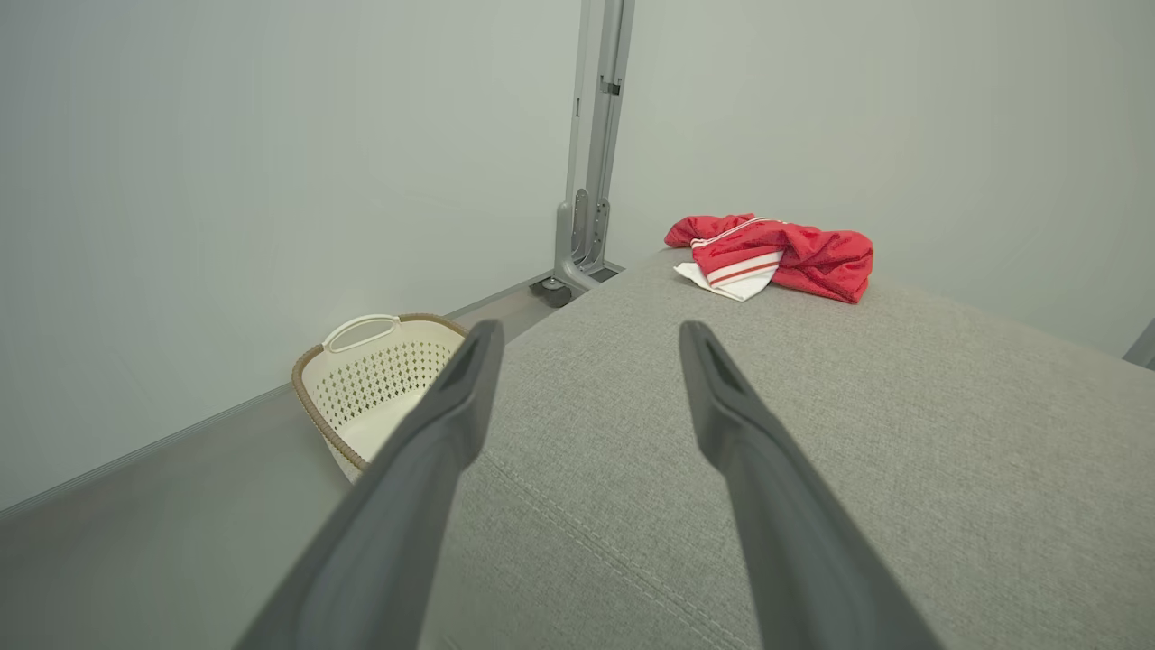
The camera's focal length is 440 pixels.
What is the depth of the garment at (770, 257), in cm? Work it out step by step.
True size ≈ 16.8 cm
Edges: (693, 255), (872, 260)
Size in the image = √((872 − 693)² + (260 − 255)²) = 179 px
Distance from the camera = focal length × true size / size in the image = 440 × 16.8 / 179 = 41.3 cm
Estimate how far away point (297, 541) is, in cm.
47.3
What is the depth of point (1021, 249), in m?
0.609
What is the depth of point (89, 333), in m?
0.426
